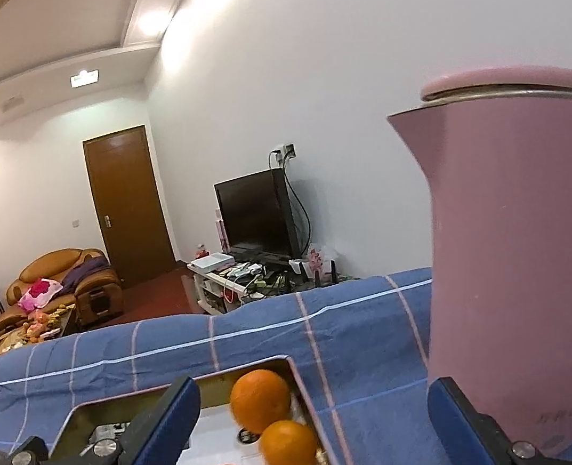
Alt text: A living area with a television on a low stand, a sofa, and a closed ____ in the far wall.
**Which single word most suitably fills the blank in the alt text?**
Door

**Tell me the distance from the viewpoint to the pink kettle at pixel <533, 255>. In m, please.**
0.11

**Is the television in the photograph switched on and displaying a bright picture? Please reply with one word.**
No

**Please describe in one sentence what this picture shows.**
The picture shows a pink jug-like vessel and a tray holding round orange objects on a blue checked cloth, with a television, a brown sofa and a wooden door in the room behind.

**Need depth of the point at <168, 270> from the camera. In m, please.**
4.39

